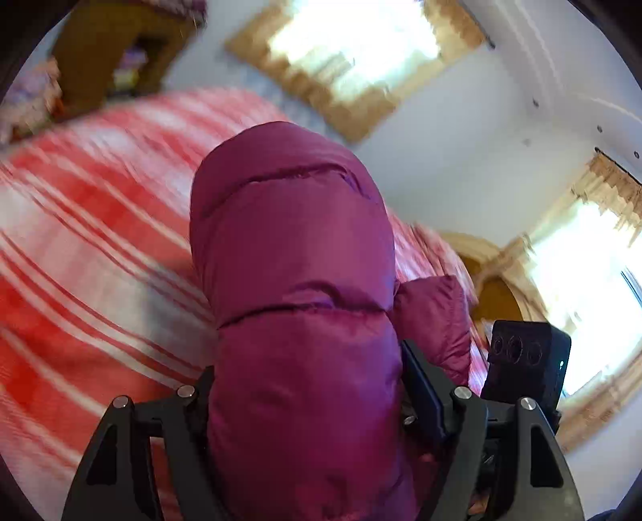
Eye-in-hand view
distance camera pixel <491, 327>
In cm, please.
104.6 centimeters
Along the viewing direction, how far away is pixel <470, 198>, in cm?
191.3 centimeters
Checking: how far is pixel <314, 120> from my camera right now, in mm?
1822 millimeters
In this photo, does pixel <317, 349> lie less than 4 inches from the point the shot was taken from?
yes
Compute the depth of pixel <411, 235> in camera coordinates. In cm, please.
142.0 centimeters
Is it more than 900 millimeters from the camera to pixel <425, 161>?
yes
